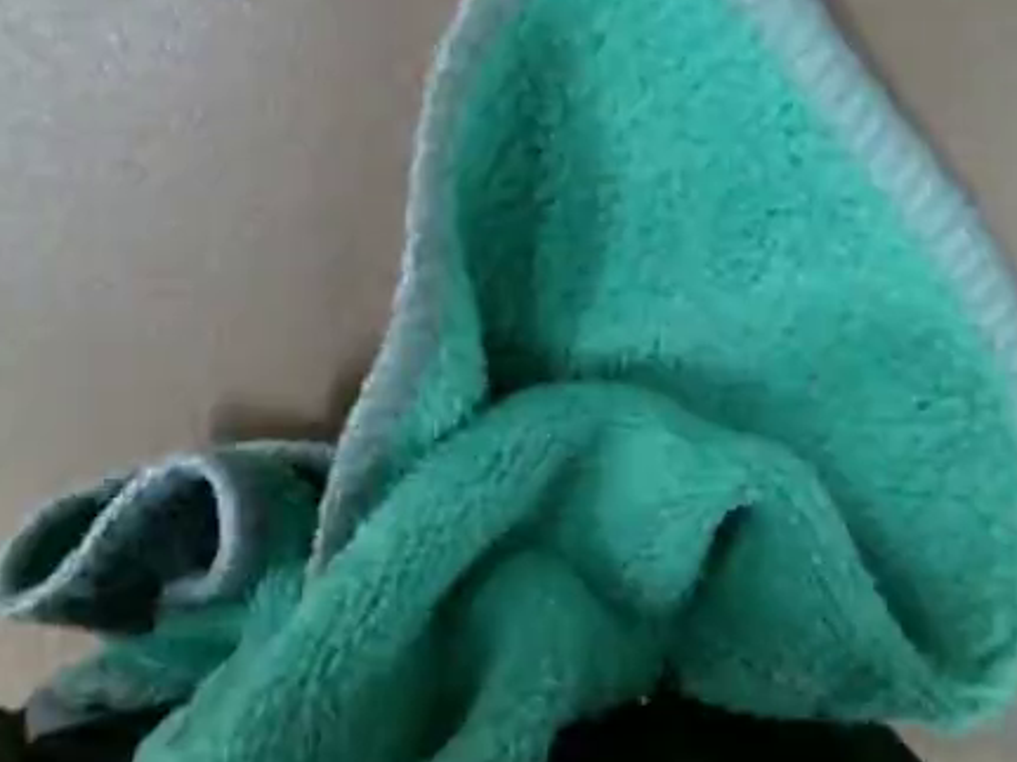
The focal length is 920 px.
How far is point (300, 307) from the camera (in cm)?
12.1
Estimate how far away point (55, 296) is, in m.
0.133
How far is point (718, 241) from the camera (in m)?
0.088
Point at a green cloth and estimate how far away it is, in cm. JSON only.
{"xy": [694, 425], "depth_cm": 9.0}
